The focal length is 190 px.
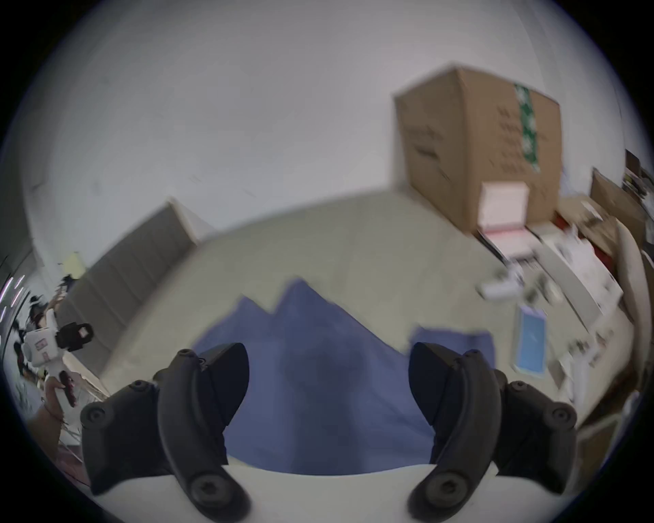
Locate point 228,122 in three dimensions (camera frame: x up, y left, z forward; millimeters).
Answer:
(772, 544, 799)

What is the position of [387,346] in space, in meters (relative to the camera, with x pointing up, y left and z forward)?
(-0.157, -0.113, 0.325)

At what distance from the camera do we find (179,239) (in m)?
1.06

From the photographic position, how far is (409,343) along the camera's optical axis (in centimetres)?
31.6

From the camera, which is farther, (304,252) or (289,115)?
(289,115)

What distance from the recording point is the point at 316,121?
2.699 ft

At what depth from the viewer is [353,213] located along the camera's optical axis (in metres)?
0.84

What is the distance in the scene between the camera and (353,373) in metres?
0.30

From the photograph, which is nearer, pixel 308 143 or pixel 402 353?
pixel 402 353

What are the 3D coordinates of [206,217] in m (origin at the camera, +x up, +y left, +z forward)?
(0.304, 0.832, 1.147)

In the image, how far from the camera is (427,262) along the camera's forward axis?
1.531 feet

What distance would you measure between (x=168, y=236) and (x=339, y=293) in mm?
1189

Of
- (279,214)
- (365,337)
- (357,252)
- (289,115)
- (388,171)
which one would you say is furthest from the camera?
(279,214)

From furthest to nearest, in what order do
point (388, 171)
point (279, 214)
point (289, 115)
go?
point (279, 214) → point (388, 171) → point (289, 115)

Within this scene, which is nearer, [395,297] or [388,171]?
[395,297]

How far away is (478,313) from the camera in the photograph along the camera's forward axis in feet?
1.01

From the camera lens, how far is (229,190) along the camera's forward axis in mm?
1042

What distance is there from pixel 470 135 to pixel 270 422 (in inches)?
30.59

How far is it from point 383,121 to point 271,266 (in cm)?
90.6

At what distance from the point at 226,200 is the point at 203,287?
0.65m

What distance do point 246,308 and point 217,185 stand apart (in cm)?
91.2

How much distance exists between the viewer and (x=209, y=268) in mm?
810

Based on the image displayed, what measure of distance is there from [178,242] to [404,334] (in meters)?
1.38
